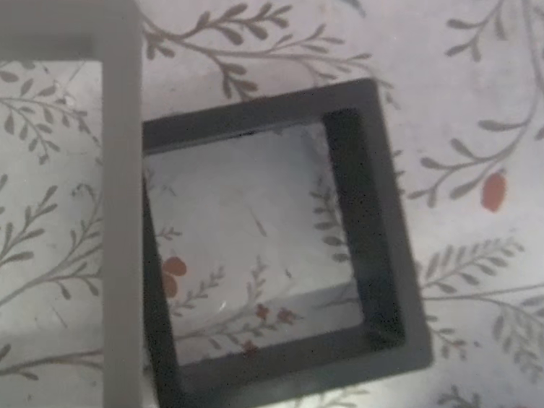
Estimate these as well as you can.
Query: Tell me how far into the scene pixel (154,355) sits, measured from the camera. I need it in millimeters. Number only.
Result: 121
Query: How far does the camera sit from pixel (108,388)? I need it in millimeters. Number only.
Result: 85
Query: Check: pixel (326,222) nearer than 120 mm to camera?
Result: nope
